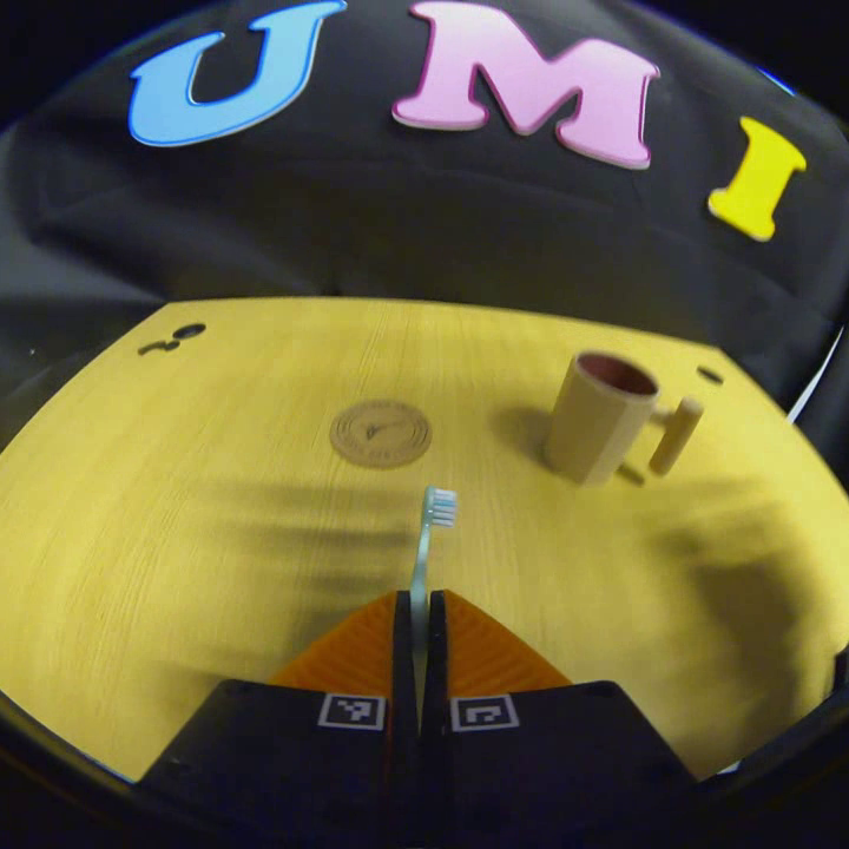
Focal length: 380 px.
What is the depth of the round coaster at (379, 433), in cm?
35.0
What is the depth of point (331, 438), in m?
0.332
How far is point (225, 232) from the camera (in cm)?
44.2
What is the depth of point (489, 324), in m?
0.542
